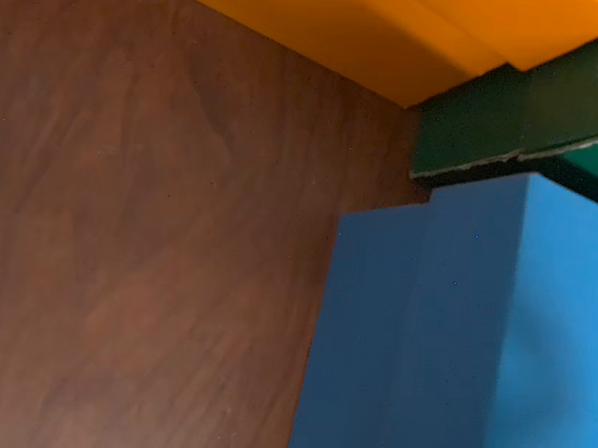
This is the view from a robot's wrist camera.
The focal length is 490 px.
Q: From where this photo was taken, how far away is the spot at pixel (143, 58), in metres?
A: about 0.19 m
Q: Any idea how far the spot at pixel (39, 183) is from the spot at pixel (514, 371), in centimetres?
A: about 15 cm
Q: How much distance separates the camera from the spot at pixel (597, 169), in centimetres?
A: about 13 cm
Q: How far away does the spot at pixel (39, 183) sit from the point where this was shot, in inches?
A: about 7 in
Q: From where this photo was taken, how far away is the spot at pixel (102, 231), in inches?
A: about 7 in
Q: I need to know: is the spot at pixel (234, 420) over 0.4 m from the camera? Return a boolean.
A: false
